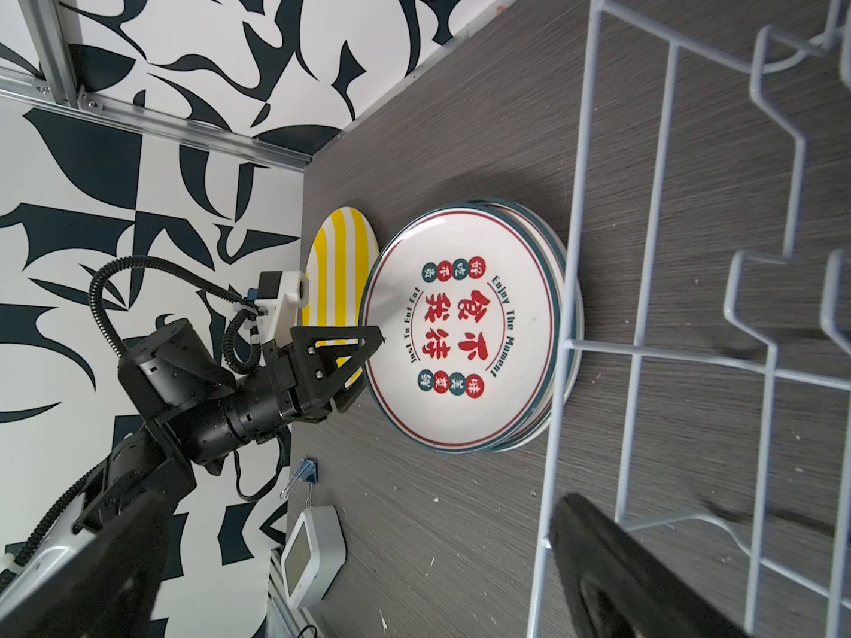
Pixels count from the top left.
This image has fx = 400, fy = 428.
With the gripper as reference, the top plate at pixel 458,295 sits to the right.
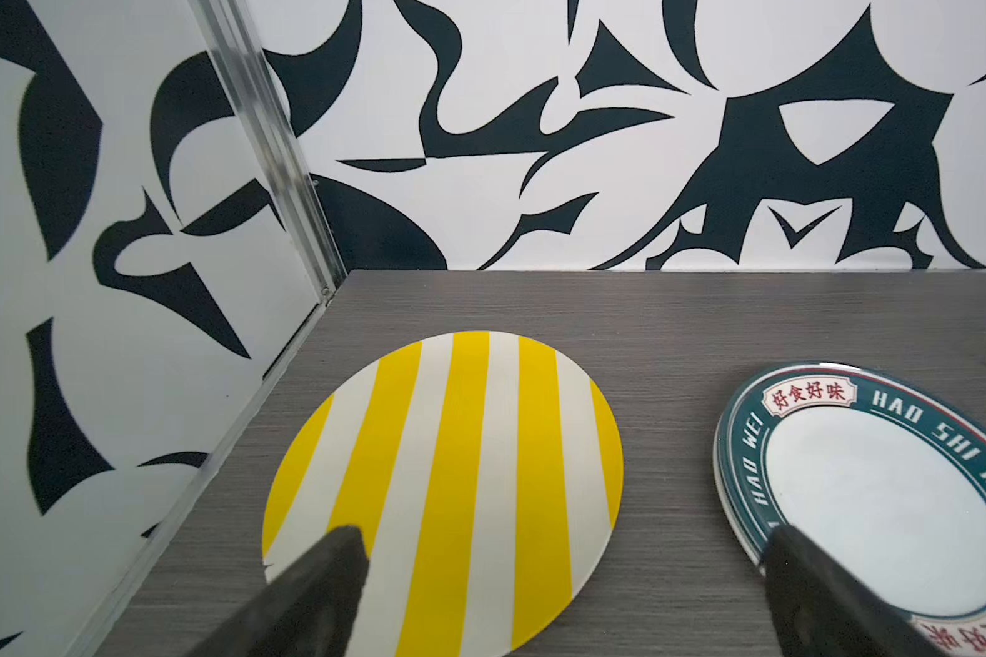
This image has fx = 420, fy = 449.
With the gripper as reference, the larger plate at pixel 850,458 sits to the right.
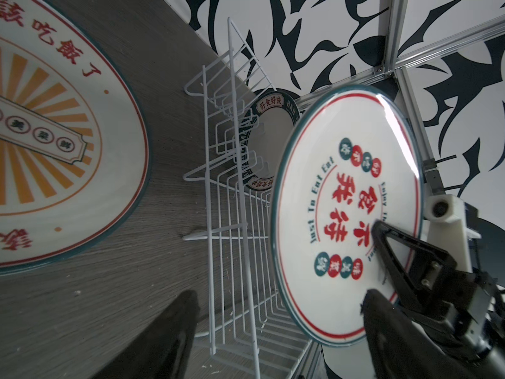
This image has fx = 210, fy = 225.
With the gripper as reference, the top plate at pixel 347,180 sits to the right.
